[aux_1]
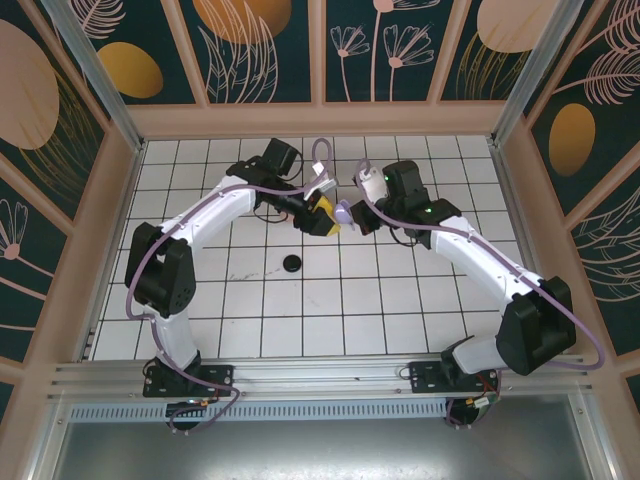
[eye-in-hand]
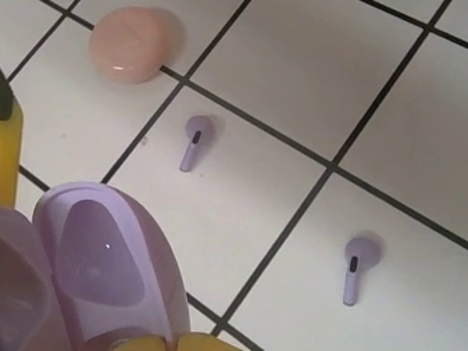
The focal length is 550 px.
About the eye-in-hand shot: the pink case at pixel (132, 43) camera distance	32 centimeters
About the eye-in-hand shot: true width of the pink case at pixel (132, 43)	5 centimeters
